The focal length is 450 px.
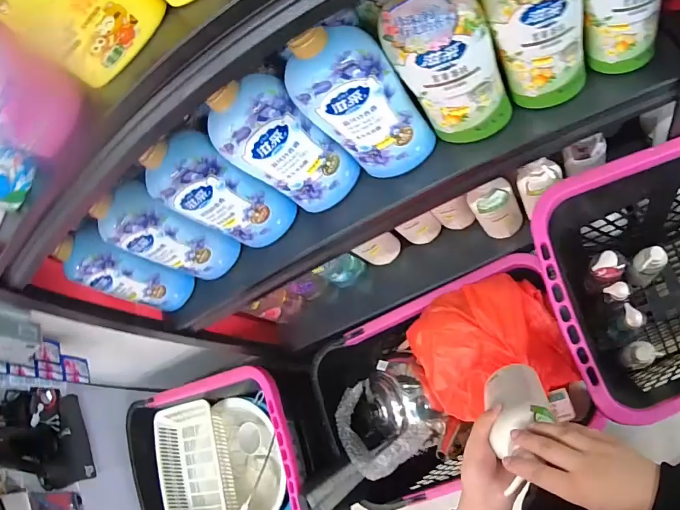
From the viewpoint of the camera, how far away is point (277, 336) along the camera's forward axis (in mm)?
901

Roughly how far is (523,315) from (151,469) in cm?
99.8

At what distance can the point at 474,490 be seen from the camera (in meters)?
0.383

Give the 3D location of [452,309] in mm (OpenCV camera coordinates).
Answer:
(200, 98, 787)

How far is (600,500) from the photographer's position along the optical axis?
275mm

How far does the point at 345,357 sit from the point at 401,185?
49.3 cm

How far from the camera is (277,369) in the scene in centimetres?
96.2

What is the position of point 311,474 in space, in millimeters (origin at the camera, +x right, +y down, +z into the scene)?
(-77, 411, 791)

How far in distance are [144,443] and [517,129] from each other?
1115mm

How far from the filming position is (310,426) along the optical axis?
89.4cm

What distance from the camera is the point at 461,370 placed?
2.427 feet

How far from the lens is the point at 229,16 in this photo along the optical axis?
0.927 ft

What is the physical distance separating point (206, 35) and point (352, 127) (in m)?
0.208

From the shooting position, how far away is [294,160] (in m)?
0.502

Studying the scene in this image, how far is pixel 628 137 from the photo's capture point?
0.712 metres

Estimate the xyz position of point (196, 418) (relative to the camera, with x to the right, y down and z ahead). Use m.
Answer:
(-0.389, 0.399, 1.056)
